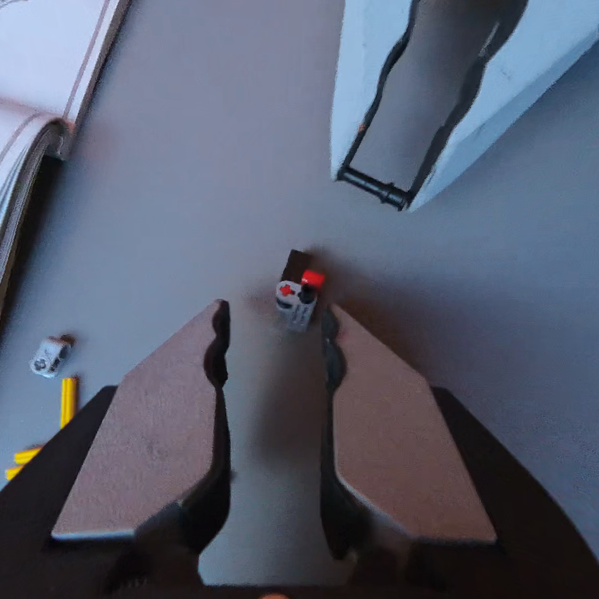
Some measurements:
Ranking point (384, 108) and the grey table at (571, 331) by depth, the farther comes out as point (384, 108).
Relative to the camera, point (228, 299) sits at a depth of 6.4 in.
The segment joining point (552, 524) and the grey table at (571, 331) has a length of 5.0 in.
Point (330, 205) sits 7.0 in from the camera.
